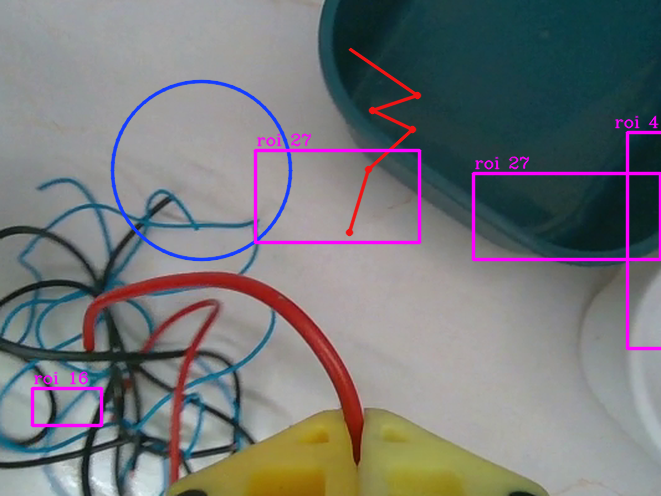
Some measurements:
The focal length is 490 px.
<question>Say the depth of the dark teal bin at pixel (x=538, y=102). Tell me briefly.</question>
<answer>The depth is 24.8 centimetres.</answer>
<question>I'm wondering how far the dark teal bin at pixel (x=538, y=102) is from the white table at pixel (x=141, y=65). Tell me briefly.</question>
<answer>Approximately 20.4 centimetres.</answer>
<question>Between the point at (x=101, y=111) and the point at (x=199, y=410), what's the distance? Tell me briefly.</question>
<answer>I'd say 15.8 centimetres.</answer>
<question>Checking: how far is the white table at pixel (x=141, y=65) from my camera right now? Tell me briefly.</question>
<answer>25.6 centimetres from the camera.</answer>
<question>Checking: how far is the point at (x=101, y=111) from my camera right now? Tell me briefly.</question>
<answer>About 25.3 centimetres from the camera.</answer>
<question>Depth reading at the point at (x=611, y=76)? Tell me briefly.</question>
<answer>The depth is 24.9 centimetres.</answer>
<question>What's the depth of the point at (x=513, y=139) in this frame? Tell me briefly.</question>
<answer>It's 24.6 centimetres away.</answer>
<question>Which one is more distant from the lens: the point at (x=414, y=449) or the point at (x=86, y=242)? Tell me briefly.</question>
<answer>It would be the point at (x=86, y=242).</answer>
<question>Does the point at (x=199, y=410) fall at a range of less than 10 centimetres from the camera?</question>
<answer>no</answer>
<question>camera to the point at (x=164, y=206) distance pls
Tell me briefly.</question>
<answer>It's 24.7 centimetres away.</answer>
